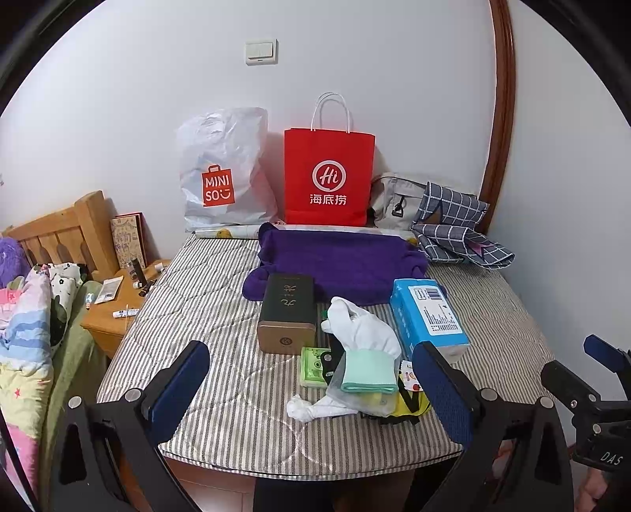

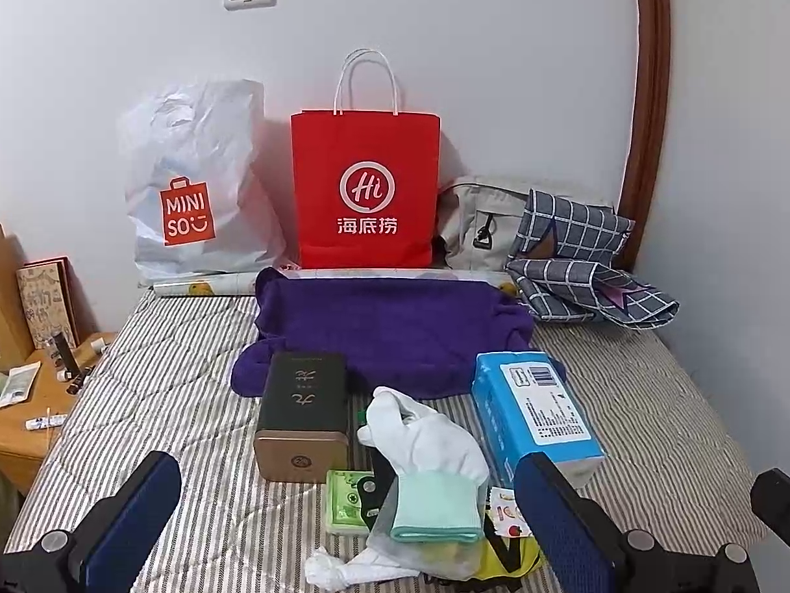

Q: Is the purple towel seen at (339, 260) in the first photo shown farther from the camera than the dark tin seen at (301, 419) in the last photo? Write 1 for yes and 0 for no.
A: 1
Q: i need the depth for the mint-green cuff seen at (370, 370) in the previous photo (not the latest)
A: Approx. 11.3 inches.
